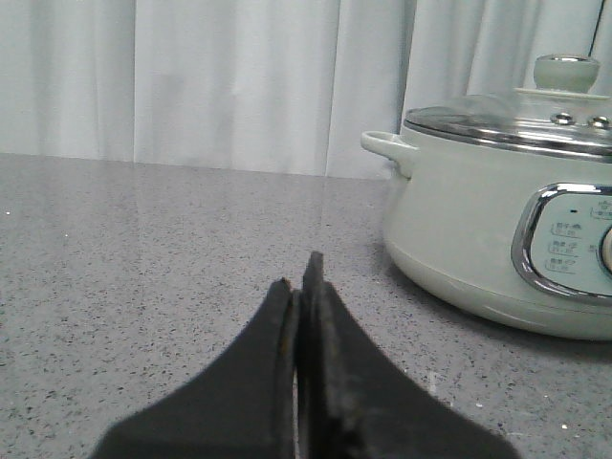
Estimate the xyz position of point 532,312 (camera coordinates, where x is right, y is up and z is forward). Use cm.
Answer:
(14.8, -6.8, 31.0)

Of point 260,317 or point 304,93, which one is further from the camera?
point 304,93

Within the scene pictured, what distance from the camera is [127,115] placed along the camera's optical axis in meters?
0.750

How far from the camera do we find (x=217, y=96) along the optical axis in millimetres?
752

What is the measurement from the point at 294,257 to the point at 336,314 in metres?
0.341

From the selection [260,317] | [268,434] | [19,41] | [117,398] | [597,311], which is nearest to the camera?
[268,434]

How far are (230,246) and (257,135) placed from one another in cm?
35.4

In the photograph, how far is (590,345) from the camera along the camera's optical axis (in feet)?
1.069

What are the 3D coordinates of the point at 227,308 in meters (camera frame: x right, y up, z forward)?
(-0.058, -0.073, 0.341)

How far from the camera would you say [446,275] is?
1.104ft

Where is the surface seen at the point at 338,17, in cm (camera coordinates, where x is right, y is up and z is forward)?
(4.8, 28.8, 71.2)

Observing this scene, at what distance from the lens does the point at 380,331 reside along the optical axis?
325mm

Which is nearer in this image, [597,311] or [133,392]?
[133,392]

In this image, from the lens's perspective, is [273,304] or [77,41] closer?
[273,304]

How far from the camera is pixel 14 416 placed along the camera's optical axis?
0.228m

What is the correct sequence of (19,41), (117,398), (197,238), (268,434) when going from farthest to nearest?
(19,41), (197,238), (117,398), (268,434)

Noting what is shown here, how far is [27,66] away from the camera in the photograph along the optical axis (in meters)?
0.723

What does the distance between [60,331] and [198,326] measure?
0.085m

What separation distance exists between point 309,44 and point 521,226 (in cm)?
52.0

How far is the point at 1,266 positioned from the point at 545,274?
405 mm

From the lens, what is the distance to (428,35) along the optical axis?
720 millimetres

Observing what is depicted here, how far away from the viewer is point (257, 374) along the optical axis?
74 mm

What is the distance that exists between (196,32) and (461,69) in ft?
1.373
